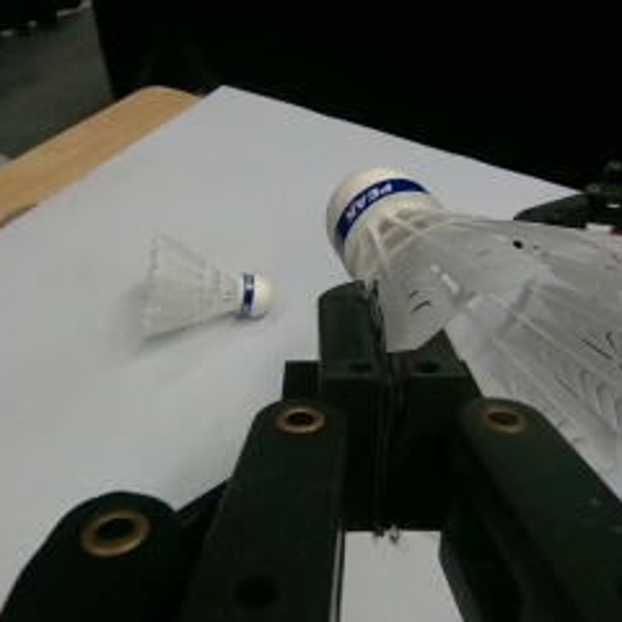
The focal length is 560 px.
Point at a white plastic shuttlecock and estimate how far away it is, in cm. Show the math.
Pixel: (195, 291)
Edges: (147, 284), (273, 299)
Size in the image = √((273 - 147)² + (299 - 284)²) = 127 px
Real size ≈ 7.9 cm
Depth = focal length × real size / size in the image = 560 × 7.9 / 127 = 34.8 cm
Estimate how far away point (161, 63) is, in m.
1.47
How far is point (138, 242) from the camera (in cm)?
40.9
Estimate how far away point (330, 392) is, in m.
0.08
